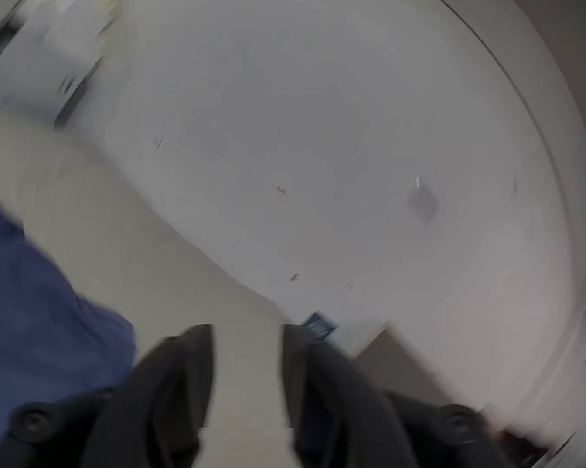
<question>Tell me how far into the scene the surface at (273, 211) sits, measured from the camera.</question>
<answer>It's about 118.9 centimetres away.</answer>
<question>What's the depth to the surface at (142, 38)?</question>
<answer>Roughly 92.9 centimetres.</answer>
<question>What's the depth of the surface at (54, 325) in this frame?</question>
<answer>Maybe 21.8 centimetres.</answer>
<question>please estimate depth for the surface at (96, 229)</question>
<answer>48.8 centimetres or so.</answer>
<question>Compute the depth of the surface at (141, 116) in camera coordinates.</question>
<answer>Estimated at 100.8 centimetres.</answer>
